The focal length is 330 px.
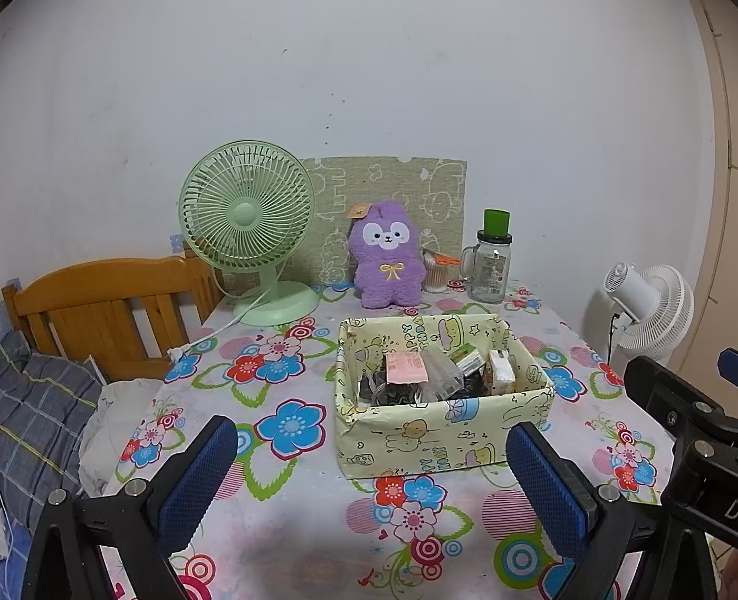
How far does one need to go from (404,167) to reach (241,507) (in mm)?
661

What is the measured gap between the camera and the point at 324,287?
726 mm

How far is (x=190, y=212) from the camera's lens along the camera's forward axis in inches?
17.40

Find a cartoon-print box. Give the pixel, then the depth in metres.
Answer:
(446, 435), 0.251 metres

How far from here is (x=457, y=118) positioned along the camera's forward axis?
0.612 metres

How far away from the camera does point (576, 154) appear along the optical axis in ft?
2.119

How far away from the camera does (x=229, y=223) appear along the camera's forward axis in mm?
445

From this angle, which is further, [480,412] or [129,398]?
[129,398]

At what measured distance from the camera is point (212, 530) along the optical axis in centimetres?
21.6

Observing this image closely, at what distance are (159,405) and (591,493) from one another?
1.561 ft

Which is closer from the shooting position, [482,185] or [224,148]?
[224,148]

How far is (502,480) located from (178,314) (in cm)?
78.0

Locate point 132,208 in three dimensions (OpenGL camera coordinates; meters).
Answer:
(-0.571, 0.235, -0.614)

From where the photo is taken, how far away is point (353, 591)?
17.6cm

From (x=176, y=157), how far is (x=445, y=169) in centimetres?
60.2

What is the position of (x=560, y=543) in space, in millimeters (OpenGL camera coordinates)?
(52, -63, -57)

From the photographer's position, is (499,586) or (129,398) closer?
(499,586)

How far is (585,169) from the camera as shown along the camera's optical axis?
662mm
